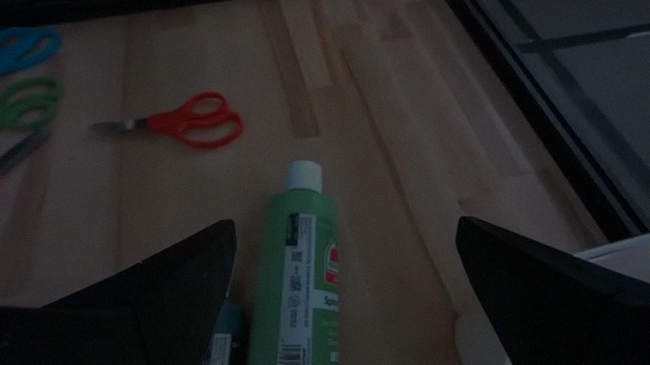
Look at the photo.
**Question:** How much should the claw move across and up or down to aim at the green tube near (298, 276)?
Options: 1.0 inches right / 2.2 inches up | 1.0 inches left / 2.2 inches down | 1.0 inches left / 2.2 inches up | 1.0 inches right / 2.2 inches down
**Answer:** 1.0 inches left / 2.2 inches down

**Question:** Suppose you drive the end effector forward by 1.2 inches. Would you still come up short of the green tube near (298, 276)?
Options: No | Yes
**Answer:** Yes

